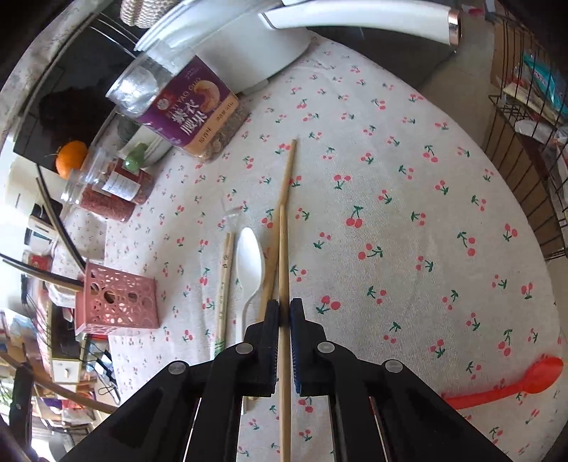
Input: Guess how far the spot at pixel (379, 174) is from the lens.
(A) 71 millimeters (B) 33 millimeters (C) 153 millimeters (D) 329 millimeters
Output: C
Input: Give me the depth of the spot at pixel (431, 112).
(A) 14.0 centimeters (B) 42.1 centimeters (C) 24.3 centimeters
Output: A
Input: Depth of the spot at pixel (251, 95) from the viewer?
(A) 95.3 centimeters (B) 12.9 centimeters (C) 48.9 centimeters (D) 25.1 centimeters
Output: D
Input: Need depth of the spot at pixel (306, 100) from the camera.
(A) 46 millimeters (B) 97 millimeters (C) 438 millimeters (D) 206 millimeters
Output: D
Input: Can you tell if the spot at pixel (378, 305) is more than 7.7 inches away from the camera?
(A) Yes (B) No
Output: B
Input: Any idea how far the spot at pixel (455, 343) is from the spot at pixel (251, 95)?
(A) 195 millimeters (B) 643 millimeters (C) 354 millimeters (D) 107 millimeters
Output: C
